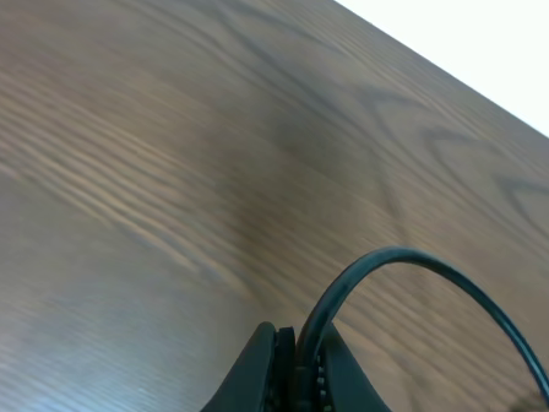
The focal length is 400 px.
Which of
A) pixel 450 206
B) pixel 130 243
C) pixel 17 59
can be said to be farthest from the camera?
pixel 450 206

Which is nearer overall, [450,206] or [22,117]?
[22,117]

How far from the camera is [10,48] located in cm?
36.1

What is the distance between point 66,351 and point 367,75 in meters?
0.39

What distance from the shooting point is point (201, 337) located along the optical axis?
0.33 metres

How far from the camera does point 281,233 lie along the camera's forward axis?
369 millimetres

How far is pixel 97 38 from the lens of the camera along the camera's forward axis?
0.38 metres

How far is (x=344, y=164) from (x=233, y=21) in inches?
7.60

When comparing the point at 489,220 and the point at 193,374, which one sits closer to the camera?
the point at 193,374

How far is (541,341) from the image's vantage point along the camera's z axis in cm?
40.1

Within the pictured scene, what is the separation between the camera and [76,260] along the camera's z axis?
0.32m

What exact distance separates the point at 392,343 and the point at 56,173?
330 mm

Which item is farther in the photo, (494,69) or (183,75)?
(494,69)

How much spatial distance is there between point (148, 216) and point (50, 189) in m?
0.08

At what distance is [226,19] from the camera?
1.384ft

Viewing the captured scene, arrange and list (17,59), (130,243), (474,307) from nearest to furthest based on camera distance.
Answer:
(130,243) → (17,59) → (474,307)

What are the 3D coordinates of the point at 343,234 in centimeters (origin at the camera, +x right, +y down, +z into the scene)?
(6.8, 2.8, 38.3)

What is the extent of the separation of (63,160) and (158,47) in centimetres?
14.2

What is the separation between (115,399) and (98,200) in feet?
0.51

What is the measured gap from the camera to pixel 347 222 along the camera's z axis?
38.8cm

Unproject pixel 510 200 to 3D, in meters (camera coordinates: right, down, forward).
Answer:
(0.273, -0.006, 0.443)

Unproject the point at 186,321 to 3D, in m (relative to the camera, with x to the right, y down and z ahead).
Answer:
(-0.071, 0.095, 0.330)

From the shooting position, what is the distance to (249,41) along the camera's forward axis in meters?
0.42
